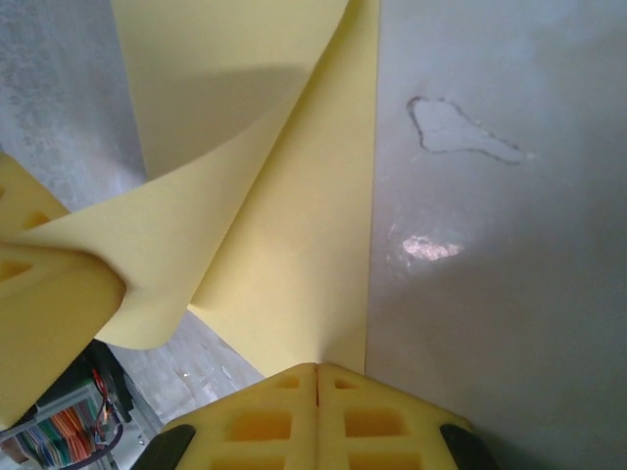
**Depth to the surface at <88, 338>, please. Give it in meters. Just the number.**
0.080

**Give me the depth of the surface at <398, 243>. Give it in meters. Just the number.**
0.064

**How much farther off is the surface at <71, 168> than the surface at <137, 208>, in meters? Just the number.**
0.169

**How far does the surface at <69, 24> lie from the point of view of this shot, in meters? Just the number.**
0.154

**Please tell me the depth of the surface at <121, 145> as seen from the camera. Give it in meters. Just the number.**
0.151

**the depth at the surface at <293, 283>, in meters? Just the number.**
0.091

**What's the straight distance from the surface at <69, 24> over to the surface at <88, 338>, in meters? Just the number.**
0.140

